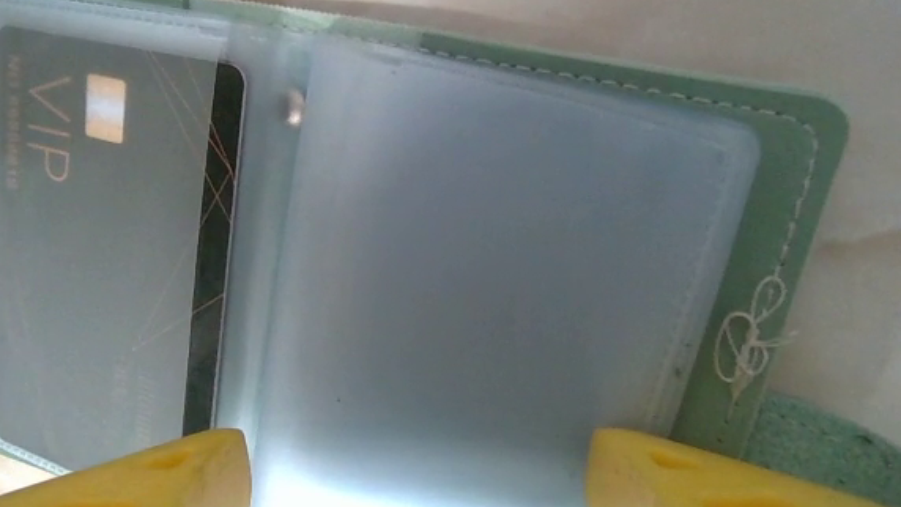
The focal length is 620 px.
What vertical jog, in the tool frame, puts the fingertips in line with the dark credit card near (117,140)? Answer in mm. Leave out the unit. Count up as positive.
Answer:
+39
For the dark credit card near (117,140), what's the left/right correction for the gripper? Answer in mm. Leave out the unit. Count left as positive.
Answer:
+53
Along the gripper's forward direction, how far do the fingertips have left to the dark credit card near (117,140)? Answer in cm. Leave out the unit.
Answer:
3.5
